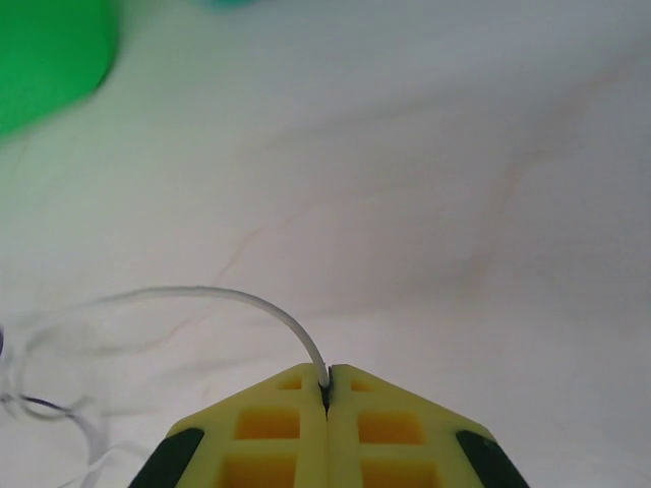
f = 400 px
Operator: At what distance from the camera does pixel 576,38 appear in cm? A rough figure will do.
Robot: The estimated depth of pixel 576,38 from the camera is 16 centimetres.
Operator: How far does pixel 481,247 sit from pixel 103,299 in cm? A rough figure will do.
Robot: Pixel 103,299 and pixel 481,247 are 19 centimetres apart.
Operator: Please determine how far apart pixel 330,85 and pixel 433,415 are. Measure in cm. A rough figure will do.
Robot: The real-world distance between pixel 330,85 and pixel 433,415 is approximately 16 centimetres.
Operator: distance from camera to pixel 330,85 in cm? A rough figure will do.
Robot: The distance between the lens and pixel 330,85 is 19 centimetres.
Operator: Please tell me the depth of pixel 268,191 as seen from the camera. Measure in cm. A rough figure will do.
Robot: The distance between the camera and pixel 268,191 comes out to 19 centimetres.
Operator: What is the depth value of pixel 628,29 in cm? A rough figure will do.
Robot: The camera is separated from pixel 628,29 by 16 centimetres.
Operator: Estimate depth: pixel 103,299. Measure in cm. A rough figure will do.
Robot: In camera coordinates, pixel 103,299 has a depth of 22 centimetres.
